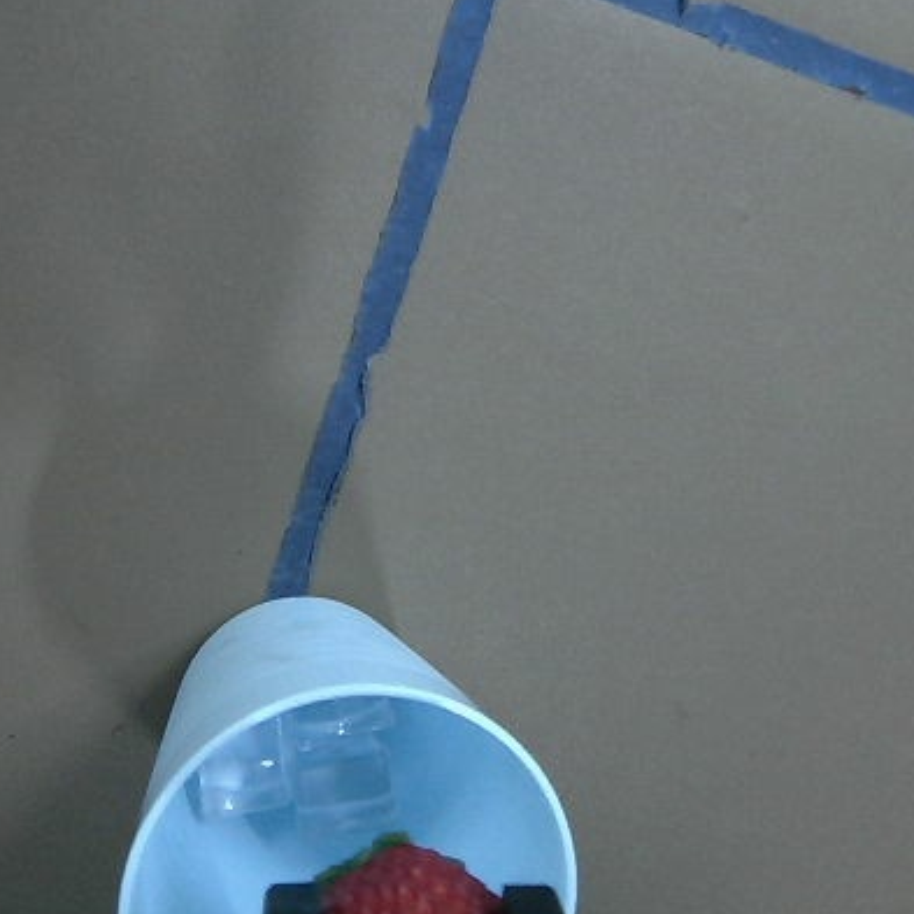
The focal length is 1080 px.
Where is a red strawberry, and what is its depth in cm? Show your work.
Location: (398, 880)
Edge pixels: (331, 879), (477, 879)
Apparent size = 477 − 331 = 146 px
Physical size ≈ 2.1 cm
Depth = focal length × physical size ÷ apparent size = 1080 × 2.1 ÷ 146 = 15.5 cm
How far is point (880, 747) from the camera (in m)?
0.285
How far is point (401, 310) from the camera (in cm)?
25.6
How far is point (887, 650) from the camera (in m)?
0.282
